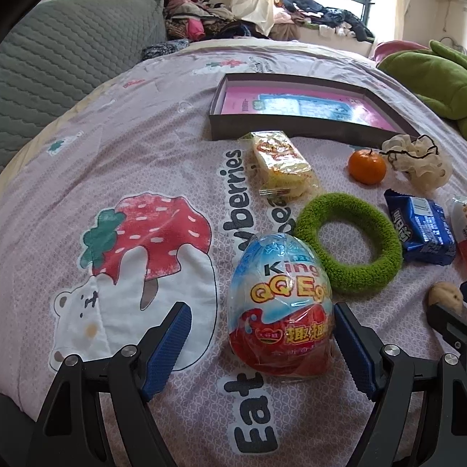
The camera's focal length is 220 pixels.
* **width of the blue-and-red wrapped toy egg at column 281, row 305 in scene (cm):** 5.0
